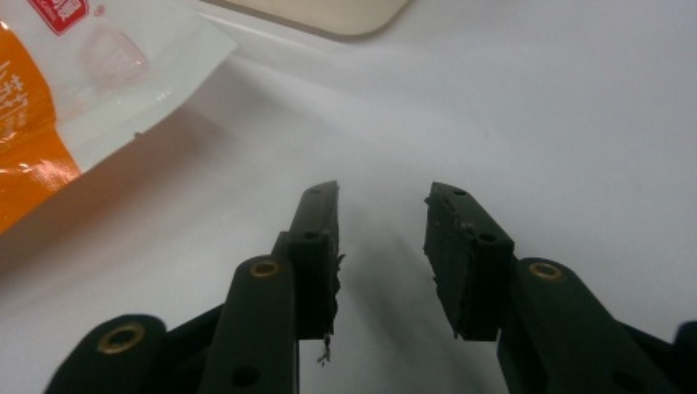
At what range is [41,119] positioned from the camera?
0.428ft

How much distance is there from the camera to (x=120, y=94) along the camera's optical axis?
126 millimetres

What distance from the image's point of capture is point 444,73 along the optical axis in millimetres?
167

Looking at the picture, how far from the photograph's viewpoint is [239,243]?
0.450ft

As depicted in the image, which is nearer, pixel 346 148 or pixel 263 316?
pixel 263 316

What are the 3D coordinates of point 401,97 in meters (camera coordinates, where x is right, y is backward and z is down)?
(0.025, -0.163, -0.045)

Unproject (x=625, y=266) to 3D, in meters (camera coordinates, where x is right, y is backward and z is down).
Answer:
(0.091, -0.116, 0.023)

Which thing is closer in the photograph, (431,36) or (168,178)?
(168,178)

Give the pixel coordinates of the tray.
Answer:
(329, 15)

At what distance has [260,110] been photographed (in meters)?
0.167

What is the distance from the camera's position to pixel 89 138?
0.118m

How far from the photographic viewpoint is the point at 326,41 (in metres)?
0.189

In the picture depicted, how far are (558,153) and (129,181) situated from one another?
0.593 ft

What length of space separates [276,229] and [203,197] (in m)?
0.037

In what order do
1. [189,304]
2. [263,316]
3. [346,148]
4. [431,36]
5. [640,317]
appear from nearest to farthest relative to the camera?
[263,316]
[640,317]
[189,304]
[346,148]
[431,36]

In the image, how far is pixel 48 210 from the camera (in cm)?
15.6

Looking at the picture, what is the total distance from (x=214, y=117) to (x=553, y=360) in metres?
0.162

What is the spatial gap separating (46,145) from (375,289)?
4.69 inches

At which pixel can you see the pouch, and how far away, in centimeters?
(74, 91), 14.0 centimeters
